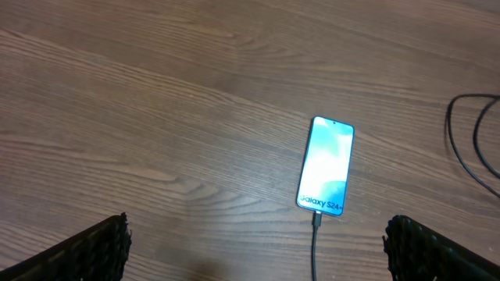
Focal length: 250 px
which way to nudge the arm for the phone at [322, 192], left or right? For the phone, it's right.
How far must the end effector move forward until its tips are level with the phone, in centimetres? Estimated 25.7 centimeters.
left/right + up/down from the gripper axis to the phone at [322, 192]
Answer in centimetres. Shift 11.4 centimeters right and 18.0 centimeters down.
